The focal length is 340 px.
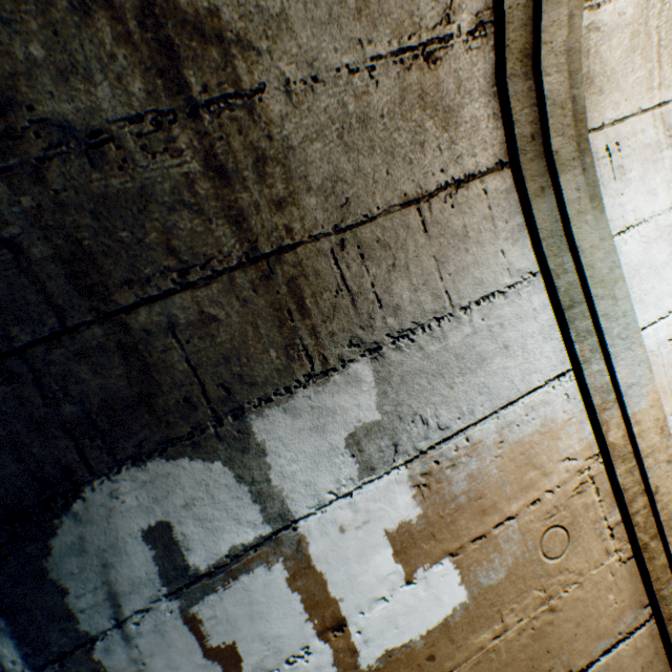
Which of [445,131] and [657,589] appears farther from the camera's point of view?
[657,589]

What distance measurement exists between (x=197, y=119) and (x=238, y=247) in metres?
0.27

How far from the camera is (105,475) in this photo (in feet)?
2.56

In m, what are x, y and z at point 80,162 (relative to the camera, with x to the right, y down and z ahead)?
(-0.51, -0.35, 0.67)

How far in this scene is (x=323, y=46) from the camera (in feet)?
2.43

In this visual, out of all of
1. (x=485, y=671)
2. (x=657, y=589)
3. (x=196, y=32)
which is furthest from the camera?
(x=657, y=589)

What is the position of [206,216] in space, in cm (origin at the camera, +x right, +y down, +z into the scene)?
(-30, -27, 77)

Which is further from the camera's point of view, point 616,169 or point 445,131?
point 616,169

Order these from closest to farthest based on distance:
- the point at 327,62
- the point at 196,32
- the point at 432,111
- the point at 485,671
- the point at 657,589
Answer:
1. the point at 196,32
2. the point at 327,62
3. the point at 432,111
4. the point at 485,671
5. the point at 657,589

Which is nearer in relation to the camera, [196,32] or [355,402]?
[196,32]

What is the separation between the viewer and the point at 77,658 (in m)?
0.78

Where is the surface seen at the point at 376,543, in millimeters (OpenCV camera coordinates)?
(114, 584, 947)

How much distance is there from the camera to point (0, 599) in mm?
743

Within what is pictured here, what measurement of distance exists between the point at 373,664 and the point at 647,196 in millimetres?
1695

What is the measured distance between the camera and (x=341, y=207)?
0.86 meters

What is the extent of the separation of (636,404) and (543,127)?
89 cm

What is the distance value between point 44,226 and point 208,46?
49 cm

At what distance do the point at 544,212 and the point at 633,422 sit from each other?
0.73 meters

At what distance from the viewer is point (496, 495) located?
1.03 m

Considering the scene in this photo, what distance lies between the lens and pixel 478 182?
3.15 feet

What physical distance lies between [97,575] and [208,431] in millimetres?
409

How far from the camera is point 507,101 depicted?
90cm

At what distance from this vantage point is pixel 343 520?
92 cm
